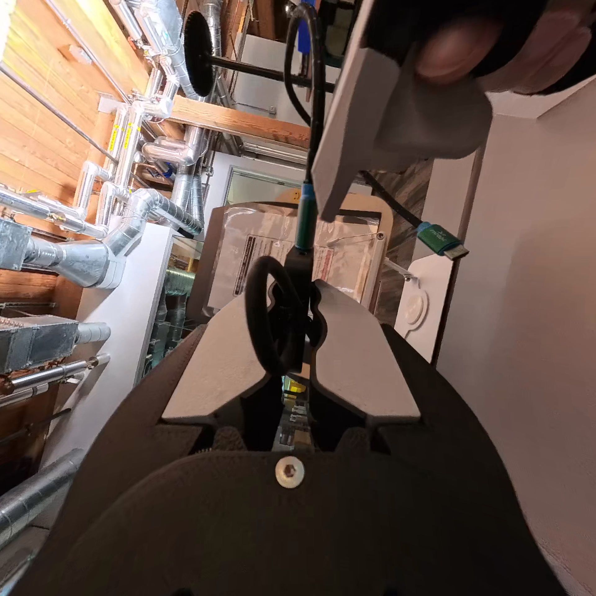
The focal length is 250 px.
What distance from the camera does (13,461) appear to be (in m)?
2.593

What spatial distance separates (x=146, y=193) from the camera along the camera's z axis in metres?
2.551

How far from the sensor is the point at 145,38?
2.324 meters

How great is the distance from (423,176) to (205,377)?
287.7 cm

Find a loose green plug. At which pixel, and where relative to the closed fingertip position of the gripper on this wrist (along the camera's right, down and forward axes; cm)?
(440, 240), offset (10.5, -3.3, 4.0)

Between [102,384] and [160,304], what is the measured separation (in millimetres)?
1175

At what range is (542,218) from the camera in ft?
0.945

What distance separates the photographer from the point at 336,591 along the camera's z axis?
3.7cm

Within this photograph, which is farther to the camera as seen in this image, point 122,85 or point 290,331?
point 122,85

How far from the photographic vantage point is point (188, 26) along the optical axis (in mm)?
1458

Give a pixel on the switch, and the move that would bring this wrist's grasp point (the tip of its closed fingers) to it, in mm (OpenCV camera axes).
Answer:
[296, 267], offset (0, -4, -34)

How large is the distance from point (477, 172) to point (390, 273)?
2.334 meters

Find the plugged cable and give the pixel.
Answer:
(304,222)

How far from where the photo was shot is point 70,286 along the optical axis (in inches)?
105.64

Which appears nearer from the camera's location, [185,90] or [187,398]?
[187,398]

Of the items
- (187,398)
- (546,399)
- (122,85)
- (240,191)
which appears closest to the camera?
(187,398)

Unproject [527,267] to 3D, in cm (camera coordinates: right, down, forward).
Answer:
(26.8, -3.6, 29.2)

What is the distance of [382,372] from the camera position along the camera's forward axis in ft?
0.246

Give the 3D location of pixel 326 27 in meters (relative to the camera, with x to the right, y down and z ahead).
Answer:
(0.212, -2.013, 1.863)

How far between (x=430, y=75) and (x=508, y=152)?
40.4 centimetres
